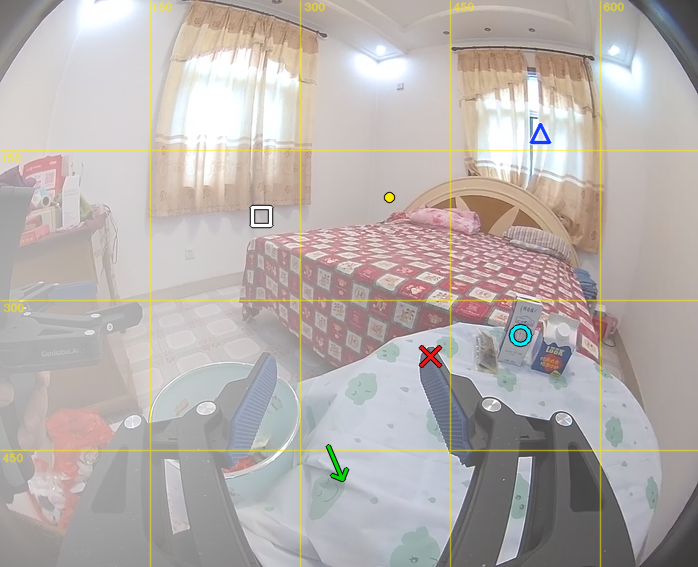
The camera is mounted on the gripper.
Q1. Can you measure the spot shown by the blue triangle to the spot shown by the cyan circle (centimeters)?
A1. 254.8cm

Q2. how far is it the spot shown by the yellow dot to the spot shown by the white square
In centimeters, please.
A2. 158.0cm

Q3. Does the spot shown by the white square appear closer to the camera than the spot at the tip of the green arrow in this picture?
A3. nope

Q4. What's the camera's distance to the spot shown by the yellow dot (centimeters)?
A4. 312.3cm

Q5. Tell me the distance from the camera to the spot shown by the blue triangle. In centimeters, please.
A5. 174.5cm

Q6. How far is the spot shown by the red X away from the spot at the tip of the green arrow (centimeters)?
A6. 20.3cm

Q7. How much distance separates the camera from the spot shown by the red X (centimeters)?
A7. 10.7cm

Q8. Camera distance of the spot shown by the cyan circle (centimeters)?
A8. 42.0cm

